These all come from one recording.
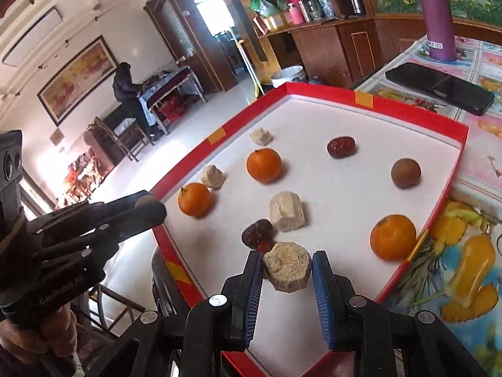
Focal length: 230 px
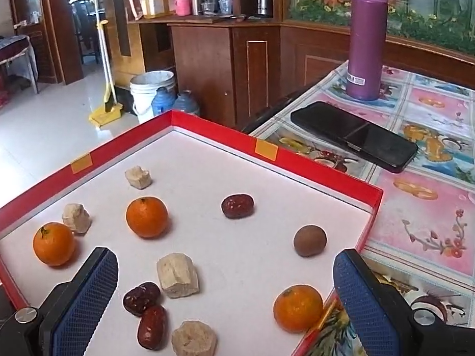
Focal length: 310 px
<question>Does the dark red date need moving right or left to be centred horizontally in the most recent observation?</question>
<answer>right</answer>
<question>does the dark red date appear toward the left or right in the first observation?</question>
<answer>right</answer>
